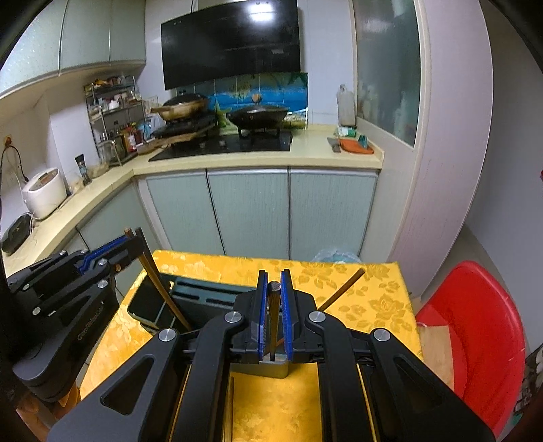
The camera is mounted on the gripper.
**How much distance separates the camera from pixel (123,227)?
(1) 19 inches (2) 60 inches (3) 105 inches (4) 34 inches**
4

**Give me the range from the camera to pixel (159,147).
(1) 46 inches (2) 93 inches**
1

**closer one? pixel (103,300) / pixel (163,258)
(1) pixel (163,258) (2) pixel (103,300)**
2

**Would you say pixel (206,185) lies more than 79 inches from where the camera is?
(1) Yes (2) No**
2

